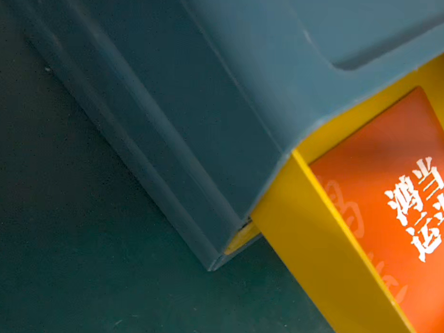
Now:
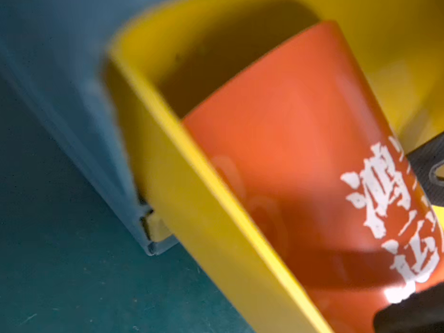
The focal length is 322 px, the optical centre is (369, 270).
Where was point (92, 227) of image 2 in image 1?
[164, 249]
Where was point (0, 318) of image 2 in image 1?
[96, 323]
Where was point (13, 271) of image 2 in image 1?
[106, 286]
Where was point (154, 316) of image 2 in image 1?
[210, 322]
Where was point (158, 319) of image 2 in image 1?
[213, 325]
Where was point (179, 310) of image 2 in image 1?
[229, 317]
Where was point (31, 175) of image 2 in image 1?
[120, 210]
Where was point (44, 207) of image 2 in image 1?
[129, 235]
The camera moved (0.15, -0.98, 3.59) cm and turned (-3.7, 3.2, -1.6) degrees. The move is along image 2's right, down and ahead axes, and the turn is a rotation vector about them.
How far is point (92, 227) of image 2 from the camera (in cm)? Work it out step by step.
Match in image 1: (164, 249)
Lens distortion: small
Without the rotation = (164, 249) rotated by (3.7, -3.2, 1.6) degrees = (137, 221)
Parallax in x = 137 - 92 = 45 px
Pixels from centre = 137 - 369 = -232 px
Depth = (focal length · move right - pixels from centre · move ahead) / parallax = (322 · 0.15 - (-232) · 3.59) / 45 = (48.3 - (-832.88)) / 45 = 881.18 / 45 = 19.6 cm
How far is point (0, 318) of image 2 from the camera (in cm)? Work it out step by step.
Match in image 1: (96, 323)
Lens distortion: small
Without the rotation = (96, 323) rotated by (3.7, -3.2, 1.6) degrees = (65, 296)
Parallax in x = 65 - 0 = 65 px
Pixels from centre = 65 - 369 = -304 px
Depth = (focal length · move right - pixels from centre · move ahead) / parallax = (322 · 0.15 - (-304) · 3.59) / 65 = (48.3 - (-1091.36)) / 65 = 1139.66 / 65 = 17.5 cm
